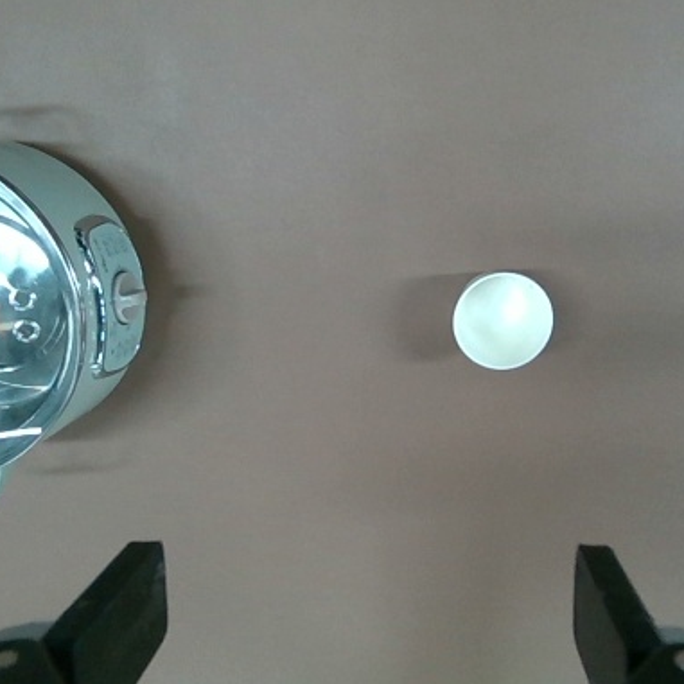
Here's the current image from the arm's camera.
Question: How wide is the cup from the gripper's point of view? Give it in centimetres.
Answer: From the image, the width of the cup is estimated at 7.7 cm.

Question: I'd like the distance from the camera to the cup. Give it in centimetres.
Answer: Along the camera's viewing axis, the cup is 56.3 cm out.

